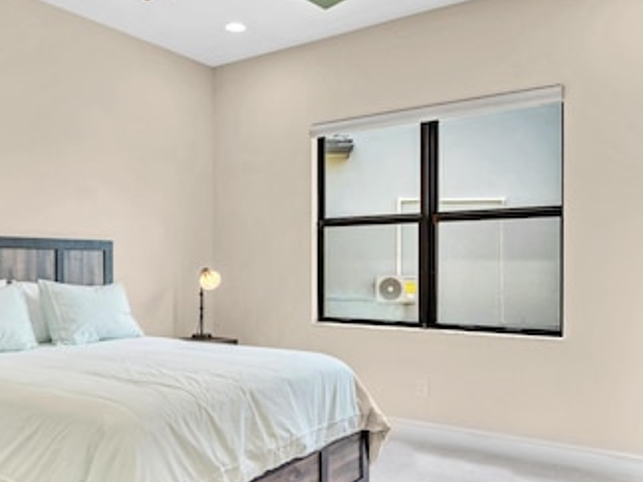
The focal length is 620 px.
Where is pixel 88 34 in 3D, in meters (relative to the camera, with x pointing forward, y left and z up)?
(4.37, 1.62, 1.41)

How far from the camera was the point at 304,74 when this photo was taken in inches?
196

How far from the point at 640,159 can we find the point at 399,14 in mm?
1847

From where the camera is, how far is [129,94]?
4.68 m

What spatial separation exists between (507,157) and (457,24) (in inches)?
36.5

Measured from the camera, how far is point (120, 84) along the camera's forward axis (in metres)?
4.60

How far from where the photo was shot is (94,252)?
4.26 meters

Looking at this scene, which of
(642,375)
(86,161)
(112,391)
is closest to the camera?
(112,391)

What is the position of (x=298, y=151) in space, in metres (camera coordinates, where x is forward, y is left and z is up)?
(4.97, 0.19, 0.69)

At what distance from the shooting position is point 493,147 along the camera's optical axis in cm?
435

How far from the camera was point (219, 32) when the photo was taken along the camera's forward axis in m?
4.69

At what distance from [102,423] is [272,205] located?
3303 millimetres

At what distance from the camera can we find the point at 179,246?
16.5 ft

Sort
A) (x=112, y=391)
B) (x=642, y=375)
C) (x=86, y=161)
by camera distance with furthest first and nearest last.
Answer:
(x=86, y=161), (x=642, y=375), (x=112, y=391)

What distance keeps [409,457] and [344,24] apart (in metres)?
3.02

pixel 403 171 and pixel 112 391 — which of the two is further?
pixel 403 171

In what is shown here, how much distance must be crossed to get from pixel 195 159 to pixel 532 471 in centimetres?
348

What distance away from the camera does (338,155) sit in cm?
500

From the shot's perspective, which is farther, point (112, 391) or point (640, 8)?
point (640, 8)

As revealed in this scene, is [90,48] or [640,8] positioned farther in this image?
[90,48]

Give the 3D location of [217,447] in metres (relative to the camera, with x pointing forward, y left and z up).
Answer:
(2.16, 0.38, -0.74)

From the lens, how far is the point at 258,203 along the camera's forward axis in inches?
203

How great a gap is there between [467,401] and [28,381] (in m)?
2.80
